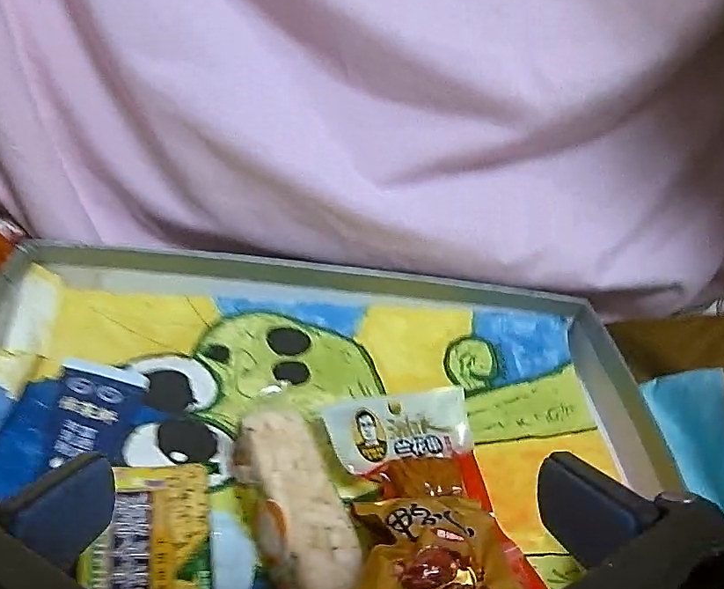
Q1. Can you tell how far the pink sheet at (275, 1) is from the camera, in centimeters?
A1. 35.1 centimeters.

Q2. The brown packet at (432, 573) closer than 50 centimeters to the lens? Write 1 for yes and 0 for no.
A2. 1

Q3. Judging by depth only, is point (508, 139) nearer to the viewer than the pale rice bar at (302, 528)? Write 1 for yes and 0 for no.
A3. 0

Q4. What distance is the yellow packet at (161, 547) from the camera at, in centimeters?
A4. 22.2 centimeters.

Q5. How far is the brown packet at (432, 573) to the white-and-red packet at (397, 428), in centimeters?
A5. 9.7 centimeters.

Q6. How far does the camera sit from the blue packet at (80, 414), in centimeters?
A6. 28.4 centimeters.

